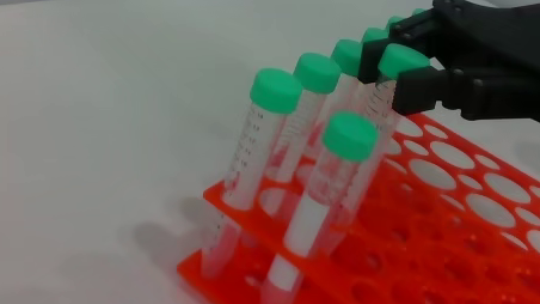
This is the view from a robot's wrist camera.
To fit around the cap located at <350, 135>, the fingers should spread 0.8in.
